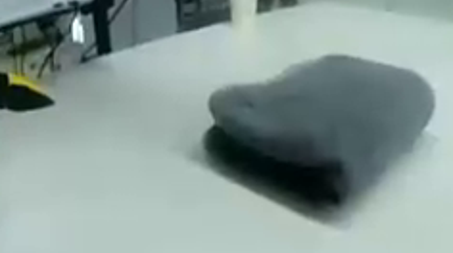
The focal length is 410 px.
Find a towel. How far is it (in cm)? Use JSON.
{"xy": [325, 123], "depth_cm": 32.8}
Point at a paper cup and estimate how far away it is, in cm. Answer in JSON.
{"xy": [244, 4], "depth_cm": 91.1}
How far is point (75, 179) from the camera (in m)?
0.349
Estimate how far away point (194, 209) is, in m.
0.318
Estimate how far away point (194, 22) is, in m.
2.488
